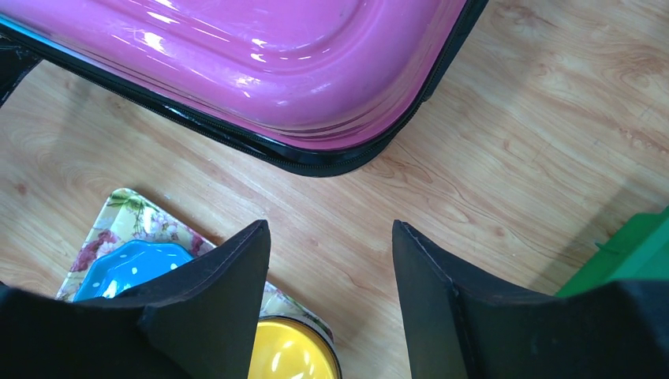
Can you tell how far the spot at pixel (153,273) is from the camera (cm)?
about 36.9 cm

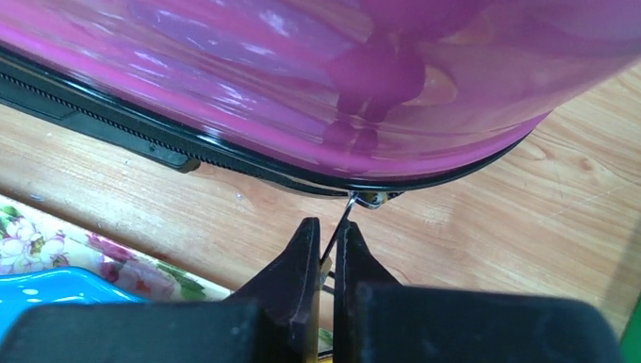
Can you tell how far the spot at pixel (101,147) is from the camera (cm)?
about 24.3 cm

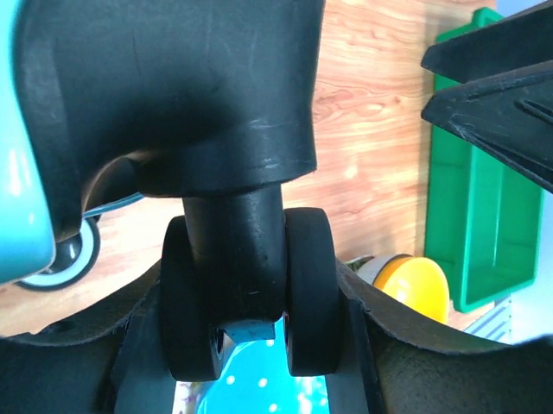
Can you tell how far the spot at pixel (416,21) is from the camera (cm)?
about 46.9 cm

